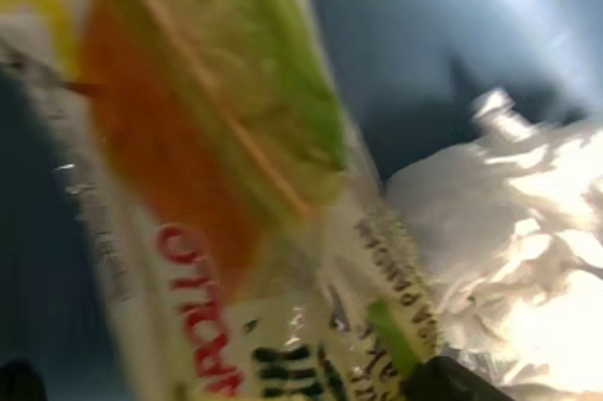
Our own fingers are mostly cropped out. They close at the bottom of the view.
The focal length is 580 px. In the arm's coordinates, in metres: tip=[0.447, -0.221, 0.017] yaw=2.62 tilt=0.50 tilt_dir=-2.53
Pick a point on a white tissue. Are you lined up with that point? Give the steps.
White tissue: at (564, 219)
Spot straight below the gripper: (218, 391)
Offset right in the image ≈ 0.062 m
Offset up in the image ≈ 0.028 m
Image right, in the arm's axes = (cos(yaw), sin(yaw)) = (cos(2.62), sin(2.62)) = (-0.867, 0.498)
Image up, in the arm's axes = (-sin(yaw), cos(yaw)) = (-0.498, -0.867)
Move = offset right * image right + offset up * image up = 0.062 * (-0.867, 0.498) + 0.028 * (-0.498, -0.867) = (-0.068, 0.007) m
New position = tip + move = (0.447, -0.221) + (-0.068, 0.007) = (0.379, -0.214) m
Length of the move = sqrt((-0.068)^2 + 0.007^2) = 0.068 m
Lined up (within 0.02 m)? 0.068 >= 0.02, so no
